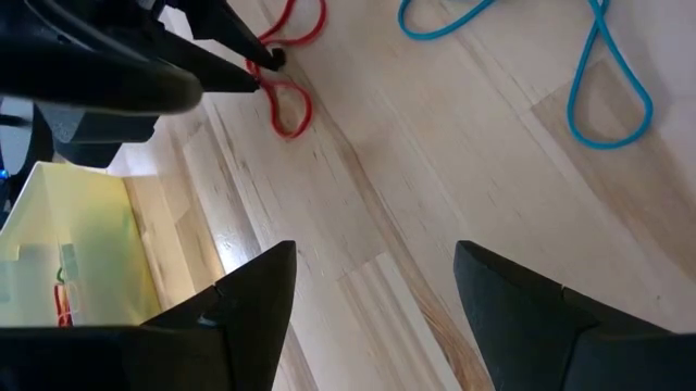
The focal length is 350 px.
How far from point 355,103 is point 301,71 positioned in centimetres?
5.0

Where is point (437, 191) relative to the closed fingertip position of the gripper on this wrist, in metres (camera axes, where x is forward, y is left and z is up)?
(0.068, -0.034, 0.023)

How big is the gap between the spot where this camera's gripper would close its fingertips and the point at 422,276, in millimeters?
79

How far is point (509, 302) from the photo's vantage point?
77mm

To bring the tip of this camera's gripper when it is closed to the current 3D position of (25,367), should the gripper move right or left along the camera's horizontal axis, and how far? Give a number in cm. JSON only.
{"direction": "left", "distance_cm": 4.2}

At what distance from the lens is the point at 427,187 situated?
18.0cm

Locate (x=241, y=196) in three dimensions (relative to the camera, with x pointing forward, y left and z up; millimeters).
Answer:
(260, 80, 2)

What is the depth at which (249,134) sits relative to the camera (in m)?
0.26

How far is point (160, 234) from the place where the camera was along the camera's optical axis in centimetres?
32.2

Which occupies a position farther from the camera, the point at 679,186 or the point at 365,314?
the point at 365,314

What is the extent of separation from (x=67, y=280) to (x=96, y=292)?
0.02 metres

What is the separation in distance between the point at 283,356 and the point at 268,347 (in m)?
0.17

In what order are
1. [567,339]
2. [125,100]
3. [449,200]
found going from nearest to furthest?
[567,339], [125,100], [449,200]

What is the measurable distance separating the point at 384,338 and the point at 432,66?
0.15 meters

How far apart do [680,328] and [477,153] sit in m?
0.10

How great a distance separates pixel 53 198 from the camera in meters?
0.30

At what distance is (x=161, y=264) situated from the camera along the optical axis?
1.051 ft

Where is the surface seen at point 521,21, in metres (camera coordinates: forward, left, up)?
(0.157, -0.077, 0.080)

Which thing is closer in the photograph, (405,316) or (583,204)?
(583,204)

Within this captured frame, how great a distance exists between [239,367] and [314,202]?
6.33 inches

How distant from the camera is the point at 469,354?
0.17 meters

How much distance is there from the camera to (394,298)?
18.9 cm

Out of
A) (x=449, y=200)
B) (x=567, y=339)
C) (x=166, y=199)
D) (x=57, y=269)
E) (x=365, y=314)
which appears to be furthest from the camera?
(x=57, y=269)

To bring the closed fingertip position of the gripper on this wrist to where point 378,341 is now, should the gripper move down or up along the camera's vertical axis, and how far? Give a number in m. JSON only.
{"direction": "down", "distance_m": 0.060}

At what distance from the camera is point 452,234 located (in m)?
0.17

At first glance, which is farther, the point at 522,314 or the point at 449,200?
the point at 449,200

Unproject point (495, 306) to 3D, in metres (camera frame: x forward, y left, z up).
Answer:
(0.083, -0.034, -0.026)
